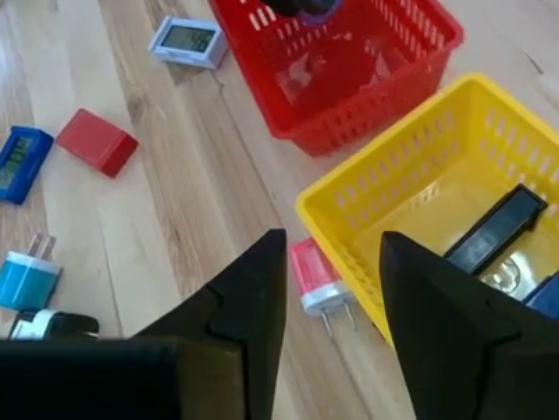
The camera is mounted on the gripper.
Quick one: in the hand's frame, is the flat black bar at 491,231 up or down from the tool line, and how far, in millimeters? down: 45
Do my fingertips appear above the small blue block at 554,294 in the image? yes
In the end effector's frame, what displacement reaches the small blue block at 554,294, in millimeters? right: 101, then down: 60, then forward: 65
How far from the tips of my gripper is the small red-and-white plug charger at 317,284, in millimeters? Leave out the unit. 127
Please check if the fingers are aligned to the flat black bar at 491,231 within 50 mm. no
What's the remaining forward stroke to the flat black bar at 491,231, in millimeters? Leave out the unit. 93
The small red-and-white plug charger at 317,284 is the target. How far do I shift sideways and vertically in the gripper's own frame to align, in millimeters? right: 2, then down: 79
